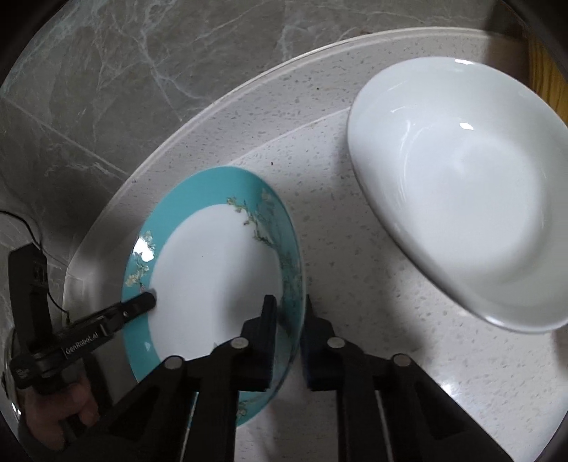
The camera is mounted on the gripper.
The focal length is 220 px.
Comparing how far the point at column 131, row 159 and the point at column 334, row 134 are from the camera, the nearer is the point at column 334, row 134.
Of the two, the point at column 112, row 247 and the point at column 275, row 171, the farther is the point at column 112, row 247.
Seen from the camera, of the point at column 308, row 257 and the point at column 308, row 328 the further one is the point at column 308, row 257.
